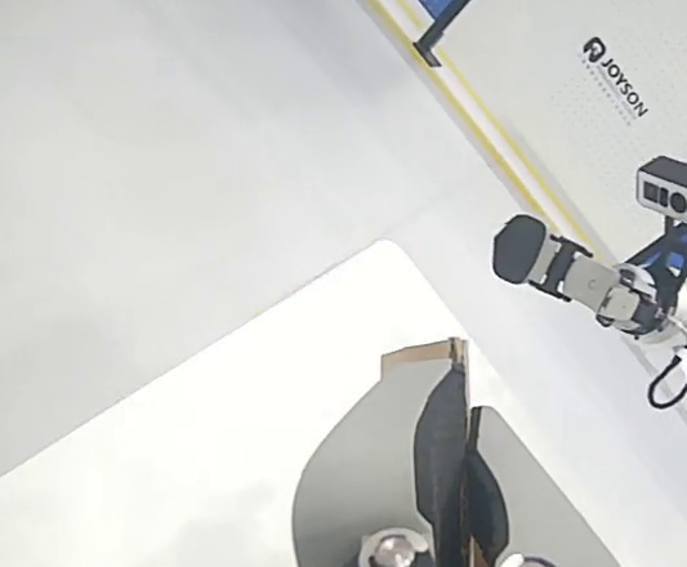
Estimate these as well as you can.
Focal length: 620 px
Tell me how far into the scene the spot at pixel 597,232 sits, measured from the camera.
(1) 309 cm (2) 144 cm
(1) 309 cm
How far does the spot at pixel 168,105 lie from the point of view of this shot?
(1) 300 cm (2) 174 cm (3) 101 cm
(2) 174 cm
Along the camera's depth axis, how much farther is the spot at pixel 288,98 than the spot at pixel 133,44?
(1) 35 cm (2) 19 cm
(1) 35 cm
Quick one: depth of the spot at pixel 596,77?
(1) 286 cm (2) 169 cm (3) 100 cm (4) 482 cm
(1) 286 cm
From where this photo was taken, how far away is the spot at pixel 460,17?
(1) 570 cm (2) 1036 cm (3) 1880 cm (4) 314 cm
(4) 314 cm
